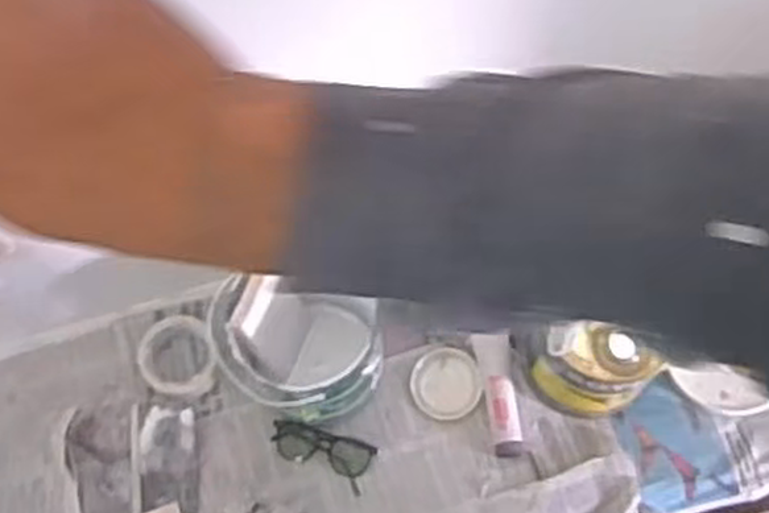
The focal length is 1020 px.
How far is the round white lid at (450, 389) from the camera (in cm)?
135.0
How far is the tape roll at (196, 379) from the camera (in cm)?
133.2
